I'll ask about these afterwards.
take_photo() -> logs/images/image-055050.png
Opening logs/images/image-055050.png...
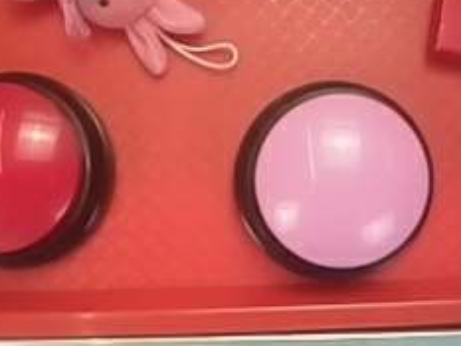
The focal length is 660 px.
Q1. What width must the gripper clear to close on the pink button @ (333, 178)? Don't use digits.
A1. eight centimetres

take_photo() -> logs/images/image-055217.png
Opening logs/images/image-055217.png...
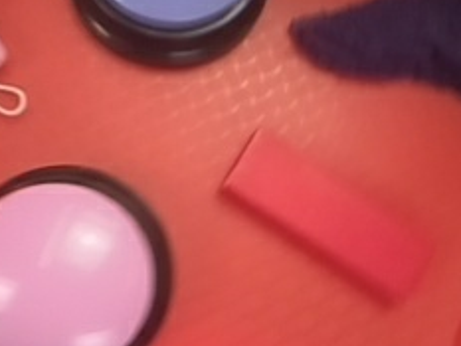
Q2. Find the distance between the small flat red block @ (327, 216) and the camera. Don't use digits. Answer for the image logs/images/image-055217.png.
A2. twenty-eight centimetres

